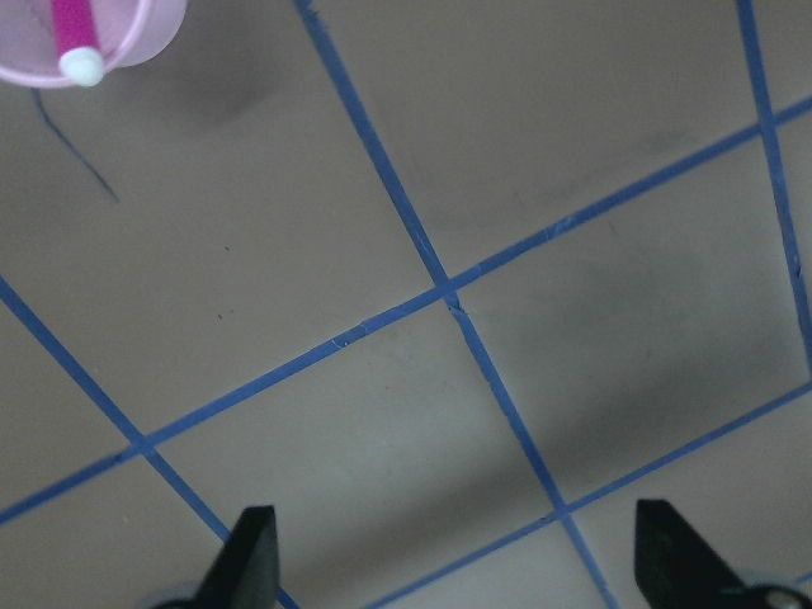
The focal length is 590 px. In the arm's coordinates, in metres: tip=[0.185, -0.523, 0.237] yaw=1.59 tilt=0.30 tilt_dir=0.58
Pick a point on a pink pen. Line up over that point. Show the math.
Pink pen: pixel (74, 31)
Spot straight below the gripper: (364, 262)
Offset right in the image: about -0.116 m
Offset up in the image: about 0.132 m
Image right, in the arm's axes = (cos(yaw), sin(yaw)) = (cos(1.59), sin(1.59)) = (-0.019, 1.000)
Image up, in the arm's axes = (-sin(yaw), cos(yaw)) = (-1.000, -0.019)
Move = offset right * image right + offset up * image up = -0.116 * (-0.019, 1.000) + 0.132 * (-1.000, -0.019) = (-0.130, -0.119) m
Goal = tip + move = (0.185, -0.523) + (-0.130, -0.119) = (0.055, -0.642) m
Length of the move = sqrt((-0.130)^2 + (-0.119)^2) = 0.176 m
Already lined up (within 0.02 m)? 0.176 >= 0.02, so no
